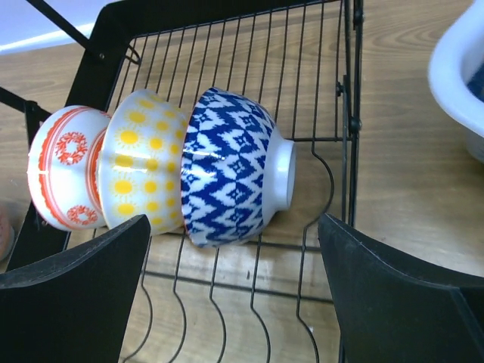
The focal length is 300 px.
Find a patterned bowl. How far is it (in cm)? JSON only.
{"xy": [68, 140], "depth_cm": 22.4}
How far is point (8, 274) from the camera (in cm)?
8.1
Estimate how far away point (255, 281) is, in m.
0.249
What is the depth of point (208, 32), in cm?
35.6
